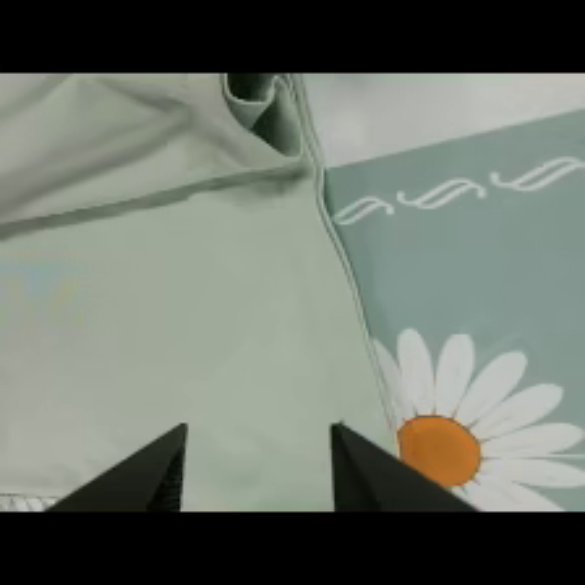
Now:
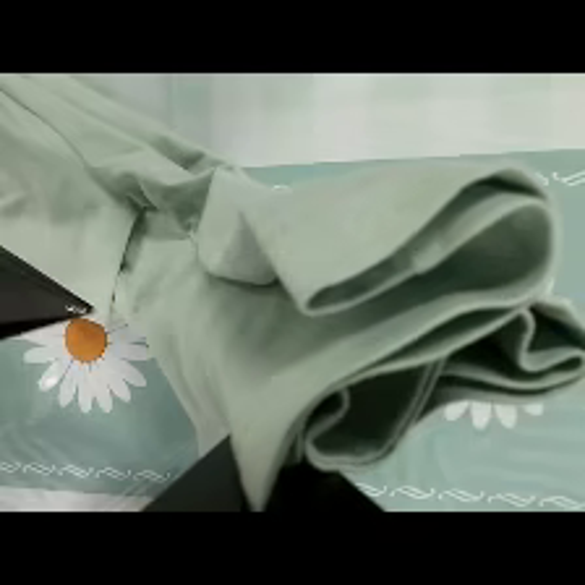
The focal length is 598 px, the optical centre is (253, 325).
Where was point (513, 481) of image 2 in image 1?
out of view
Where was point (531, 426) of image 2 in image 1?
out of view
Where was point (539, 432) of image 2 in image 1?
out of view
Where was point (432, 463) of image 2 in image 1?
out of view
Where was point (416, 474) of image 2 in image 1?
out of view
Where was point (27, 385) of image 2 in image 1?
out of view
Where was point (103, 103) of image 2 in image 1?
out of view
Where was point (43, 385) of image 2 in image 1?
out of view
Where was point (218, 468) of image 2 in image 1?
on the gripper
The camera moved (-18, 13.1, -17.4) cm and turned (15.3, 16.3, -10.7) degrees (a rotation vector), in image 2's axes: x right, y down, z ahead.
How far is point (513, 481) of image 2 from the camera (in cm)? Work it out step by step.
Match in image 1: out of view, so can't triangulate
Depth by eye ≈ 44.5 cm
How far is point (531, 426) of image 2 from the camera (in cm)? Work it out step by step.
Match in image 1: out of view, so can't triangulate
Depth by eye ≈ 43.8 cm
